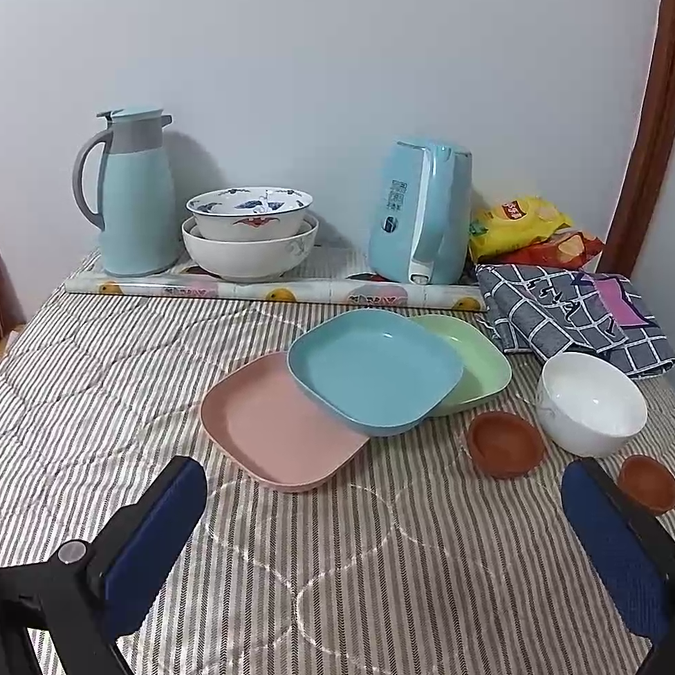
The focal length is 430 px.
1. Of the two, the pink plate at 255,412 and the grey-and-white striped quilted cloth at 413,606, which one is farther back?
The more distant is the pink plate.
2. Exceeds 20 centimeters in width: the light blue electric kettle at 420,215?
no
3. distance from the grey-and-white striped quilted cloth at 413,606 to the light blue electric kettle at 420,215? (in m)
Looks like 0.422 meters.
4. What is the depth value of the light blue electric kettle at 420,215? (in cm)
Looks like 50.7 centimeters.
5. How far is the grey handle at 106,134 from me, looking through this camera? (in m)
That's 0.426 meters.
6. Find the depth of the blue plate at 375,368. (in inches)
Looks like 15.6 inches.
